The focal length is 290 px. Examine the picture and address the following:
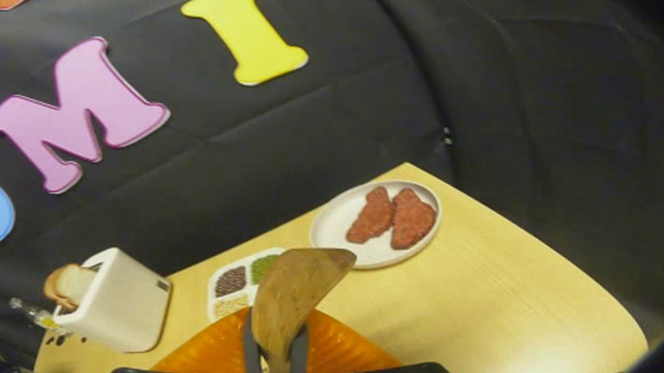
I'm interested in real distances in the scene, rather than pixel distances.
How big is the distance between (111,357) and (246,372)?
0.520 m

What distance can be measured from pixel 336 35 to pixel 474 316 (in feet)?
1.897

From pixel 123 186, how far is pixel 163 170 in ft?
0.309

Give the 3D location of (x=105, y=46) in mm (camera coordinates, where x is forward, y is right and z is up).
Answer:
(331, -395, 325)

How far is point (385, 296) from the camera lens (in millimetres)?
299

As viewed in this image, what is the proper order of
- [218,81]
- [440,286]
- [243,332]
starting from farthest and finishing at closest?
[218,81] > [440,286] > [243,332]

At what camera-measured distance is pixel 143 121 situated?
42.3 cm

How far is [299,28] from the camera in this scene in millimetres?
471

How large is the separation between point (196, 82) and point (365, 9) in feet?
1.350

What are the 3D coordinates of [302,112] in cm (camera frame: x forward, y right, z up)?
(54.8, -5.2, 16.7)

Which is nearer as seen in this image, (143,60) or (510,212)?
(143,60)

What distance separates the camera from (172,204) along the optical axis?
51.4 cm

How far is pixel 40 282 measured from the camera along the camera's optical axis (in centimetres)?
41.0

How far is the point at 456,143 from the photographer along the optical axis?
2.309 feet

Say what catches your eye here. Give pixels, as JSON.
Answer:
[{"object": "wooden table", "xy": [514, 320]}, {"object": "white plate", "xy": [375, 222]}, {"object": "wooden spoon", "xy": [295, 288]}]

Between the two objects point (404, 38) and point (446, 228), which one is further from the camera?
point (404, 38)

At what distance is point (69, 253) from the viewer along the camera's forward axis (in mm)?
439

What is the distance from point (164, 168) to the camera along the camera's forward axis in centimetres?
47.7
